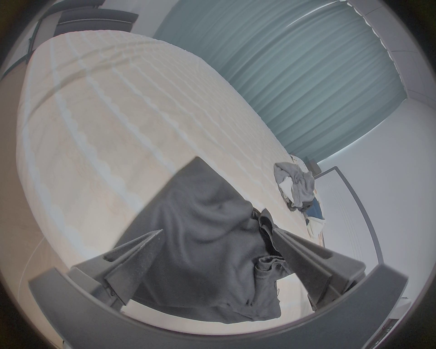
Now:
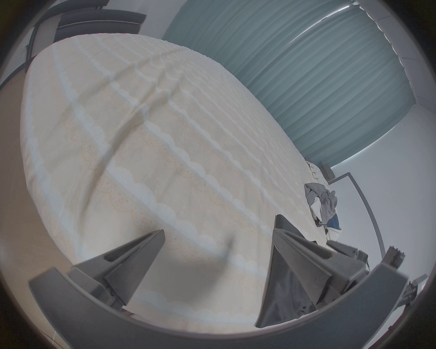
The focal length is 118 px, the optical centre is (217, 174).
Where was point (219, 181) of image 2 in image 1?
[120, 109]
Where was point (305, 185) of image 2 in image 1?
[275, 164]
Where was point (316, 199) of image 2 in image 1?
[287, 178]
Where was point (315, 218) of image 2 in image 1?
[287, 200]
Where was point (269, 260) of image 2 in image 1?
[154, 195]
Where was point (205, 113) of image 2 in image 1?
[142, 75]
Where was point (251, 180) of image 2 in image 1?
[164, 119]
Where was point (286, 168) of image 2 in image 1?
[246, 139]
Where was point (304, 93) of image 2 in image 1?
[287, 86]
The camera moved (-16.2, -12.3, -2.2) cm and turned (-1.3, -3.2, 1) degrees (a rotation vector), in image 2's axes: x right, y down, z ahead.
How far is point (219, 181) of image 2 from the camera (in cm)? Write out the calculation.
Match in image 1: (120, 109)
Lens distortion: too large to triangulate
Depth: about 17.8 cm
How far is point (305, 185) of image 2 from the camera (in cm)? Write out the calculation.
Match in image 1: (275, 164)
Lens distortion: too large to triangulate
Depth: about 54.6 cm
